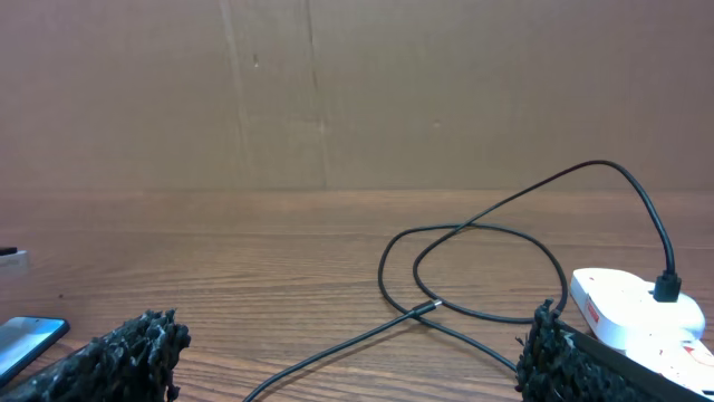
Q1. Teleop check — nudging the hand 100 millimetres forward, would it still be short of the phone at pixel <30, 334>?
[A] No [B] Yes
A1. B

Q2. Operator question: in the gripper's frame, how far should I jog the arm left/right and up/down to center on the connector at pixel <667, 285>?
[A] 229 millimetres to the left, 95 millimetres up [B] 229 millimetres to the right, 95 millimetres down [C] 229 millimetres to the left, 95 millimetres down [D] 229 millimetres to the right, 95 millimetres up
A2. B

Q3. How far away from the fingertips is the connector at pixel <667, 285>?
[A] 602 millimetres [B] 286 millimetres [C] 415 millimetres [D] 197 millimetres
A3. B

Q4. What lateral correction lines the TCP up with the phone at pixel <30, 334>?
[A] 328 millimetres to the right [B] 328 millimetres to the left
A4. B

